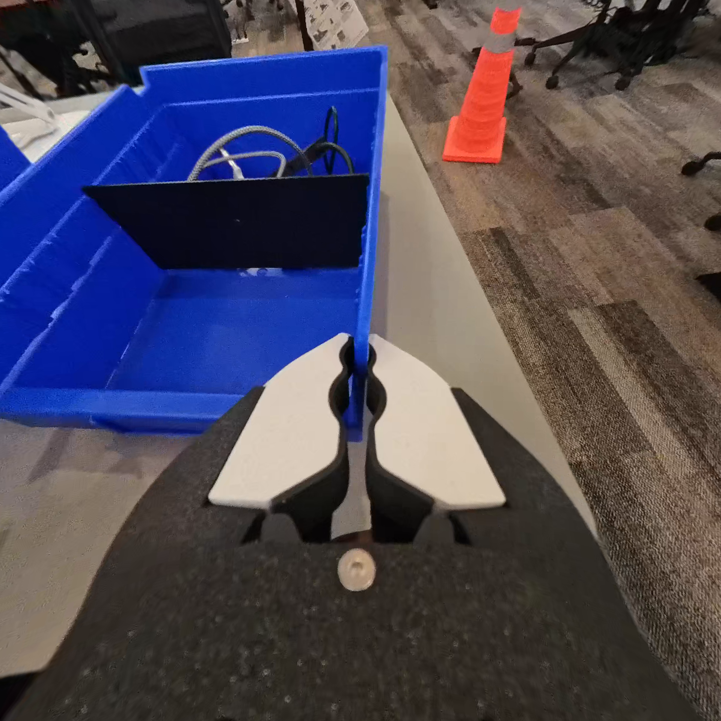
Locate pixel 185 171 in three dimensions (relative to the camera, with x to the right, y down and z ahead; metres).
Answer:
(-0.169, -0.183, 0.292)

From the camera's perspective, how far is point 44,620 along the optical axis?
0.506 feet

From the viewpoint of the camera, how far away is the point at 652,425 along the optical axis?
87.2 cm

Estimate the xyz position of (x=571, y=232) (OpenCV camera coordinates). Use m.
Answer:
(0.893, -0.541, 1.279)

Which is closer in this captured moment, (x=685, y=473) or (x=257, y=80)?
(x=257, y=80)

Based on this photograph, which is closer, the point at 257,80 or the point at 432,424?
the point at 432,424

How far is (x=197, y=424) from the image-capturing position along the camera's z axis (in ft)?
0.497

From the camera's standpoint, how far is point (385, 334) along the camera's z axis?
22.6cm

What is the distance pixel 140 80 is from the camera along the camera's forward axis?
1318 mm

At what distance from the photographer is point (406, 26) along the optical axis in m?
2.731

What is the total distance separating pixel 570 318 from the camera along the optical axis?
1072 millimetres

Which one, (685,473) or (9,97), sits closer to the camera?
(9,97)

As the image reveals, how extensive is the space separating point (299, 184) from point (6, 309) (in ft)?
0.589

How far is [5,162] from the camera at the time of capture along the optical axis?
0.272 m

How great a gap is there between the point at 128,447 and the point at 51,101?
0.699 metres

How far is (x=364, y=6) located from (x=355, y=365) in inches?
186.60

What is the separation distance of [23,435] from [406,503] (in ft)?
0.918

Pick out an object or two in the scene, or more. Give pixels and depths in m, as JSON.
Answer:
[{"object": "divided blue bin", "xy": [70, 281], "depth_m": 0.199}, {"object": "counter", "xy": [425, 281], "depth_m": 0.249}, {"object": "dark divider", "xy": [234, 222], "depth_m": 0.219}]
